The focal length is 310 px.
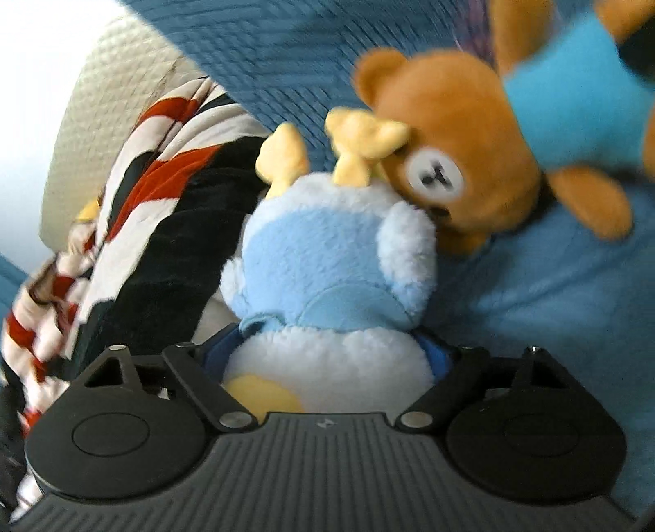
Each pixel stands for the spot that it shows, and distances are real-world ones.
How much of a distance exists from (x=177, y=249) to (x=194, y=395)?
0.148 metres

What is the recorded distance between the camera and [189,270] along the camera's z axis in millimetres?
184

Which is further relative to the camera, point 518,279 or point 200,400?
point 518,279

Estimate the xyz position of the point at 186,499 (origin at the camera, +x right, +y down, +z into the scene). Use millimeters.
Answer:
(-24, 41, 36)

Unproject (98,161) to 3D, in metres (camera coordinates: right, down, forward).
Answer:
(-0.923, -0.393, 0.922)

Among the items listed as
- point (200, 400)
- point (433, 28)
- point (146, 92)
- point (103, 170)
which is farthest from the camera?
point (103, 170)

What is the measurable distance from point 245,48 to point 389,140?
0.453 feet

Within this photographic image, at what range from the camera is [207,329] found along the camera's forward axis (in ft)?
0.542

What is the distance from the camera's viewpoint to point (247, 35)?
168mm

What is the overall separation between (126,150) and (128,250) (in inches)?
19.67

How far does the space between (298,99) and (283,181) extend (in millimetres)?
98

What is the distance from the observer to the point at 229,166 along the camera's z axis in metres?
0.245

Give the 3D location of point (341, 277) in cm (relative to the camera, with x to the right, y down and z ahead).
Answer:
(0.5, 0.7, 12.6)

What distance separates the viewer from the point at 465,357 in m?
0.089

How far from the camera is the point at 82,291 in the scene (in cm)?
68.0

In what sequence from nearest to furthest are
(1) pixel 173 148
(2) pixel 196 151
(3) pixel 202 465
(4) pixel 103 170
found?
1. (3) pixel 202 465
2. (2) pixel 196 151
3. (1) pixel 173 148
4. (4) pixel 103 170

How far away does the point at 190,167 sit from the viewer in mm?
243

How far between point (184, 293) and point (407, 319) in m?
0.131

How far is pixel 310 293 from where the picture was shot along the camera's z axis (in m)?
0.125

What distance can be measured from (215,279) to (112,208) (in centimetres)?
64.2

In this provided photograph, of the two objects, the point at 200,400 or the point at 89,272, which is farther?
the point at 89,272

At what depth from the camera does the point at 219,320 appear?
6.72 inches

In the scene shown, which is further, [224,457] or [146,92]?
[146,92]
